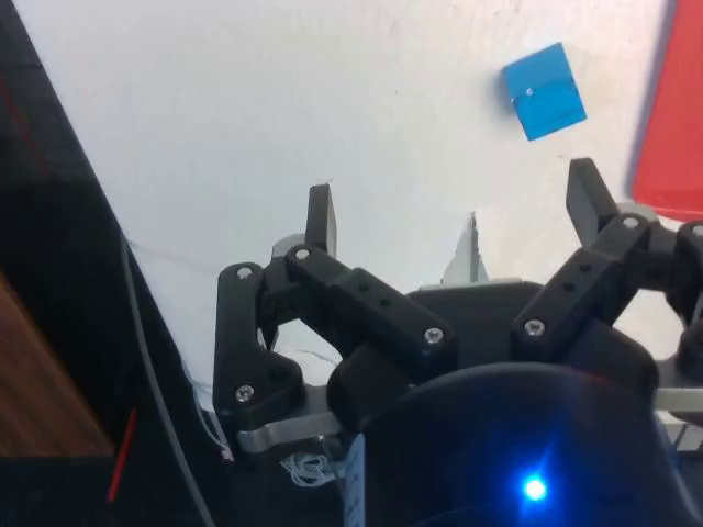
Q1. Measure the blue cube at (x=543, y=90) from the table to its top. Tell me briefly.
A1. It stands 0.051 m high.

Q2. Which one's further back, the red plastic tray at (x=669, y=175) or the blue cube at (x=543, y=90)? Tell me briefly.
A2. The red plastic tray is the farther one.

